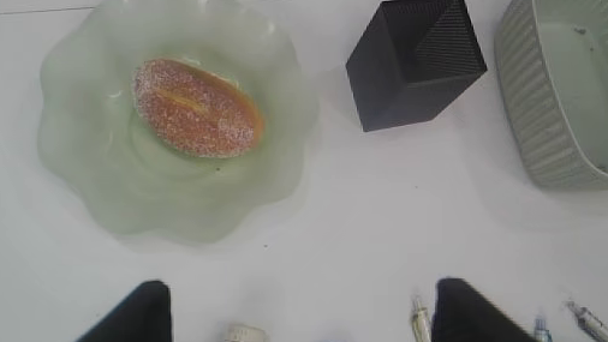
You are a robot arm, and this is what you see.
Estimate the bread's real width, not how big it looks in the image. Tell me briefly. I'd put it at 2.5 inches.
Estimate the actual length of the bread. Tell me briefly. Estimated 4.3 inches.
